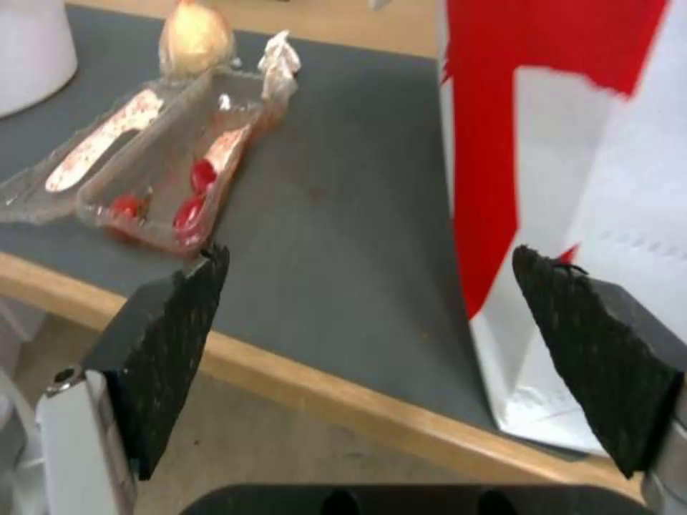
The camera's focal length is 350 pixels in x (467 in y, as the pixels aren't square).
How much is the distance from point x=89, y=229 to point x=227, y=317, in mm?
147 mm
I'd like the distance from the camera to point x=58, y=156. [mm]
328 mm
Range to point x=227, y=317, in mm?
233 mm
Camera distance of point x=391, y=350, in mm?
220 mm
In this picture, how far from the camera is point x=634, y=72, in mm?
106 mm
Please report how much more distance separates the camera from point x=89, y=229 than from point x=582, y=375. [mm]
189 mm
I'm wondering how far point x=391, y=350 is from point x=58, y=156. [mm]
340 mm
